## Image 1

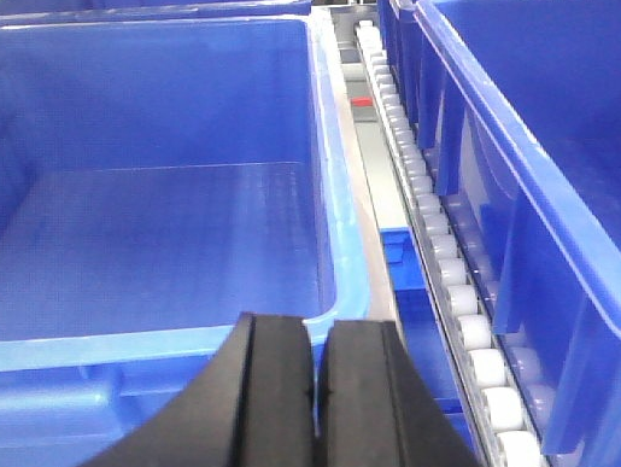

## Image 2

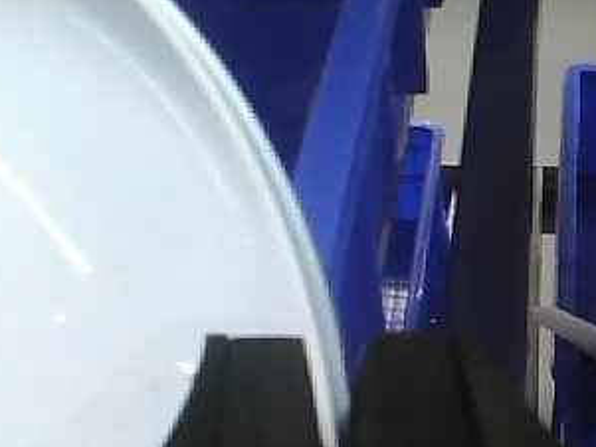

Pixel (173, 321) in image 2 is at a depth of 5.6 inches.
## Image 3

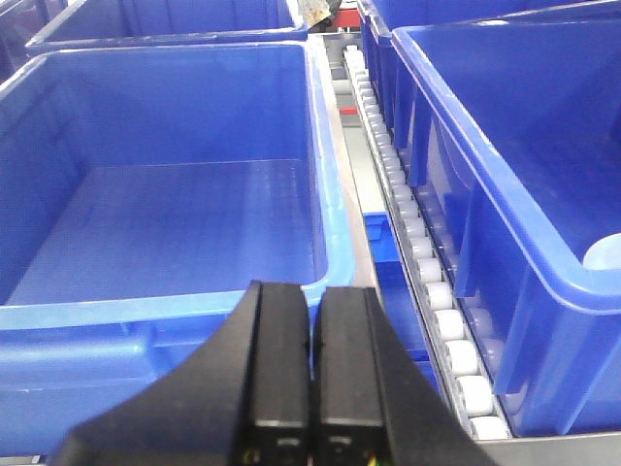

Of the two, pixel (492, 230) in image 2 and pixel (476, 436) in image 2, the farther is pixel (492, 230) in image 2.
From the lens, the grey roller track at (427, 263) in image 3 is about 20.3 inches away.
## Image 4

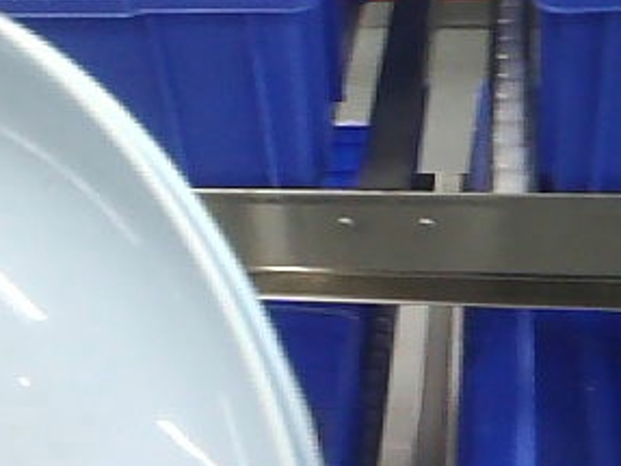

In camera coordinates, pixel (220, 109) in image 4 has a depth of 29.5 inches.
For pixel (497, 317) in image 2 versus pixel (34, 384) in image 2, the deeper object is pixel (497, 317) in image 2.
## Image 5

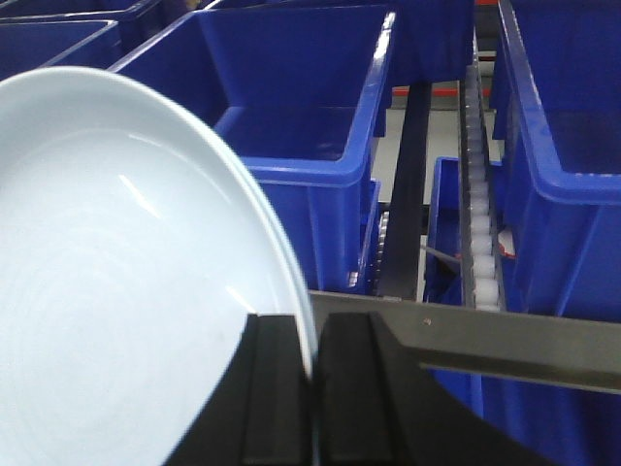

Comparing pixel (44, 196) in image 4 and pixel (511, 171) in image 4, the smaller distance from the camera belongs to pixel (44, 196) in image 4.
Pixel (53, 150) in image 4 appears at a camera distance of 5.6 inches.
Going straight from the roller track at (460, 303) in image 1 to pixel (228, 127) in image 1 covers 11.8 inches.
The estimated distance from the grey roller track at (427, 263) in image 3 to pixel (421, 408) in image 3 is 17.8 inches.
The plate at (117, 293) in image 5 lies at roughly 6.3 inches from the camera.
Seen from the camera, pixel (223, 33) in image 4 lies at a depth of 28.2 inches.
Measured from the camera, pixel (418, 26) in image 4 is 43.5 inches away.
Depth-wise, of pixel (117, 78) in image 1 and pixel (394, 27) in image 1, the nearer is pixel (117, 78) in image 1.
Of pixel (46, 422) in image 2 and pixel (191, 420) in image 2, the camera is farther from pixel (46, 422) in image 2.
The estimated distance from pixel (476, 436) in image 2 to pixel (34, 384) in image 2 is 3.2 inches.
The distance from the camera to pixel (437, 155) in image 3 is 19.3 inches.
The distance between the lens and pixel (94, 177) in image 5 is 6.4 inches.
